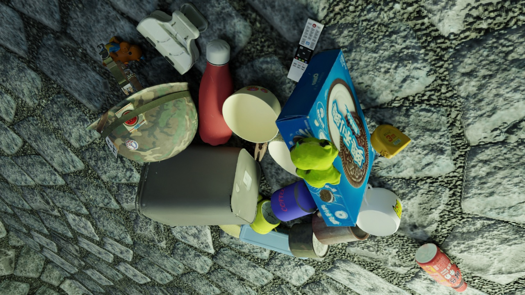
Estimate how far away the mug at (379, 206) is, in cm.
81.0
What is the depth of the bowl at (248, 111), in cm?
74.5
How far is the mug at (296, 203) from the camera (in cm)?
90.4
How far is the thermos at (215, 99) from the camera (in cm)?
76.3
